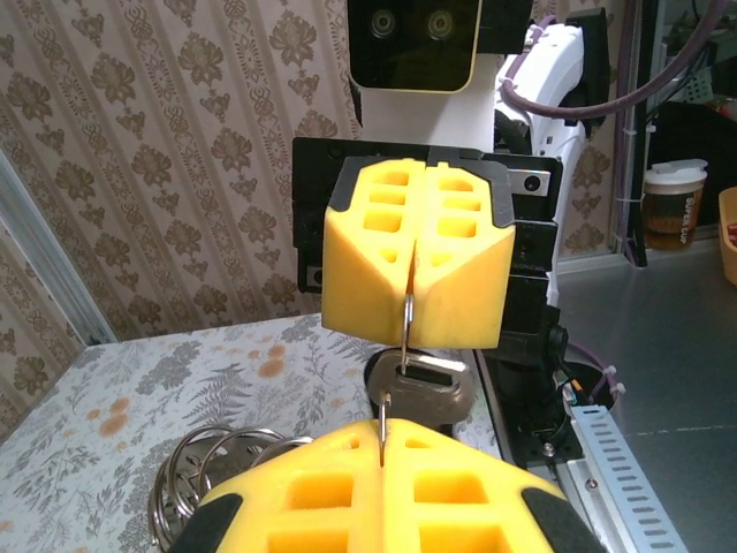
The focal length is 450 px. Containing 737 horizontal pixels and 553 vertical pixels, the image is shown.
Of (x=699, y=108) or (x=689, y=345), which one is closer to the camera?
(x=689, y=345)

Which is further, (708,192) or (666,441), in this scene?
(708,192)

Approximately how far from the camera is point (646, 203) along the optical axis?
2.390 feet

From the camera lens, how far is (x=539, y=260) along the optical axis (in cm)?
16.7

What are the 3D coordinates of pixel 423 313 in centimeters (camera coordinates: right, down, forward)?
(1.1, 0.8, 9.8)

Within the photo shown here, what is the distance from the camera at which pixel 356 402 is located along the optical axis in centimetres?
60.0

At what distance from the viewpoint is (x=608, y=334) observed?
619mm

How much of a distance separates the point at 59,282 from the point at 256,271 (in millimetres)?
373

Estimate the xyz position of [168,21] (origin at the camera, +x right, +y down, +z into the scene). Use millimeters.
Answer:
(-289, -363, 630)

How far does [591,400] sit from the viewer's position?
53.5 cm

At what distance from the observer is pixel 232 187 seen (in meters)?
0.755

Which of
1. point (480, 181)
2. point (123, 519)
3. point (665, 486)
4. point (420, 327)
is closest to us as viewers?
point (420, 327)

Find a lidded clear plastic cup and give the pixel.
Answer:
(674, 207)

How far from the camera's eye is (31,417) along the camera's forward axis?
0.702 meters

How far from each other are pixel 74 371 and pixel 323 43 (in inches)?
27.53

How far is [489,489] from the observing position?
6.5 centimetres

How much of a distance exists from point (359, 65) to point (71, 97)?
73.6 centimetres

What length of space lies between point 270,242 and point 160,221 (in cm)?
19.5
